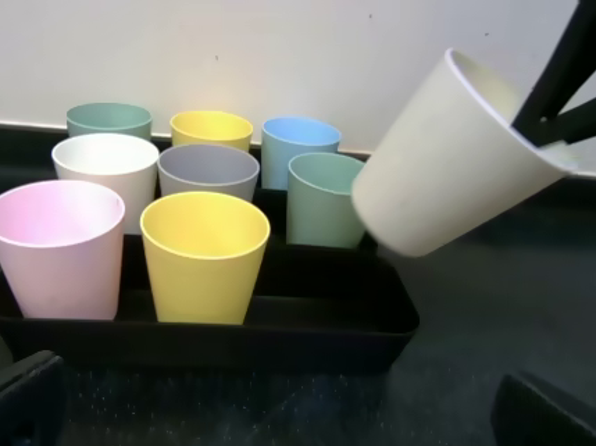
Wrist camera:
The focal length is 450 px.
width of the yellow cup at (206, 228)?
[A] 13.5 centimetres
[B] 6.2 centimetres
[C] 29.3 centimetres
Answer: B
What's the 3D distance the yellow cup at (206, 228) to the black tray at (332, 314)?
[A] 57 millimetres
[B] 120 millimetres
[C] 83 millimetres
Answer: B
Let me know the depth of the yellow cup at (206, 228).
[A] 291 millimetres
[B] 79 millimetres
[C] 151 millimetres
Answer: A
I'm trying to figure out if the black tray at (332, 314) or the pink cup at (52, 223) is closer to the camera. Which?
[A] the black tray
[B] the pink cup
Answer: B
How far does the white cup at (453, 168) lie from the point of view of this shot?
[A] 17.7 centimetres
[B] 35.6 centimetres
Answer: A
